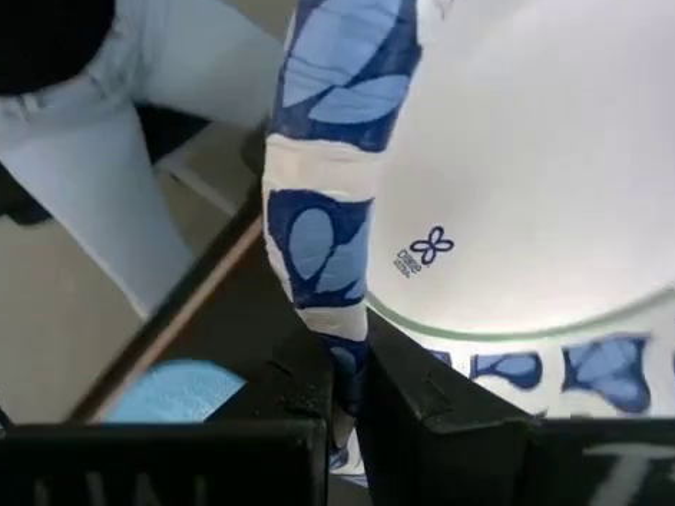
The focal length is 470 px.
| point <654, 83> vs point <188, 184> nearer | point <654, 83> |
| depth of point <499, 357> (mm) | 160 |
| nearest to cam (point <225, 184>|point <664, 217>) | point <664, 217> |
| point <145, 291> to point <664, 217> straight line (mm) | 693 |
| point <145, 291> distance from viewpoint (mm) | 718 |
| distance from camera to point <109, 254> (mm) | 695 |
